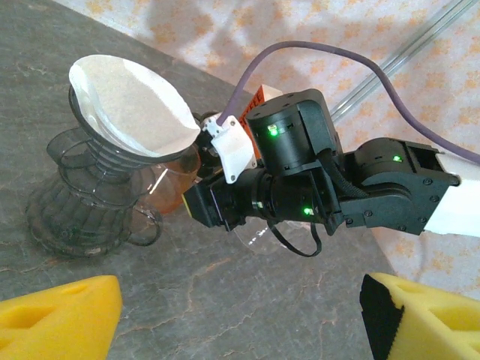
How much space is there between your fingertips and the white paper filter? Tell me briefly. About 19.7 cm straight-line.
